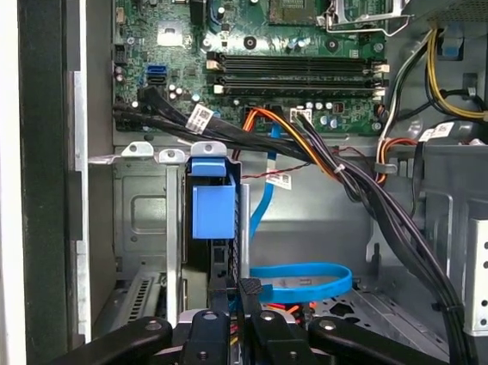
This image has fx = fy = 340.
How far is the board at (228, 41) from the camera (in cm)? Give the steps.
True size: about 24.1 cm
Edge pixels: (115, 40), (384, 44)
Size in the image = sqrt((384 - 115)^2 + (44 - 40)^2) = 269 px
Distance from the camera = focal length * true size / size in the image = 340 * 24.1 / 269 = 30.5 cm
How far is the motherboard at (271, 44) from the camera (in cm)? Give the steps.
True size: about 24.1 cm
Edge pixels: (114, 44), (384, 44)
Size in the image = 384 - 114 = 270 px
Distance from the camera = focal length * true size / size in the image = 340 * 24.1 / 270 = 30.3 cm
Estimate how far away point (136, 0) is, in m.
0.295
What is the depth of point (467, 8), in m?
0.256
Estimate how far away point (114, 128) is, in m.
0.303
